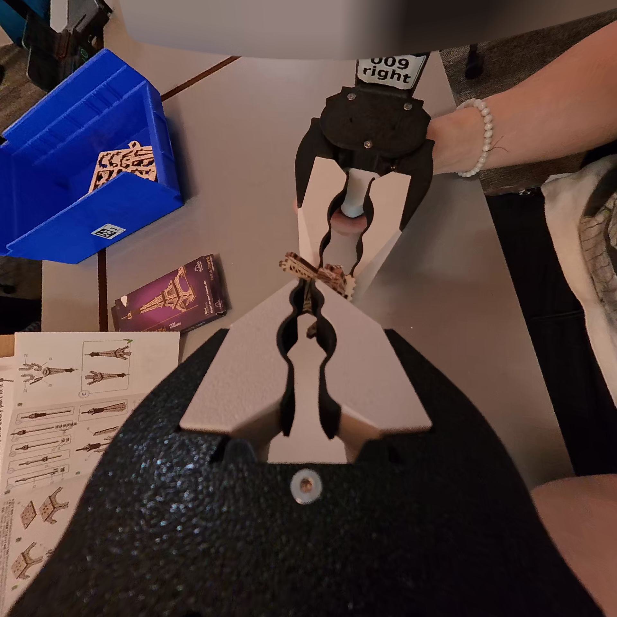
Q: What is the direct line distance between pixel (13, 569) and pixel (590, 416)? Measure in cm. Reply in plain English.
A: About 59.9 cm, straight-line.
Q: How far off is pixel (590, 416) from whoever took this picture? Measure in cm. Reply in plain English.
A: That's 26.7 cm.
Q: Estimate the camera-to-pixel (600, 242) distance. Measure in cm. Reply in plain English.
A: Close to 25.9 cm.
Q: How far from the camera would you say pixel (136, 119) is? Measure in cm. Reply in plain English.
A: Somewhere near 45.4 cm.
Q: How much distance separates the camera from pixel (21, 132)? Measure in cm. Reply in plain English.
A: Depth: 43.0 cm.
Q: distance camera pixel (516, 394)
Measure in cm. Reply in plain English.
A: Pixel (516, 394) sits about 25.3 cm away.
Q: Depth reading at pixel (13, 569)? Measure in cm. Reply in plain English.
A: 25.5 cm.
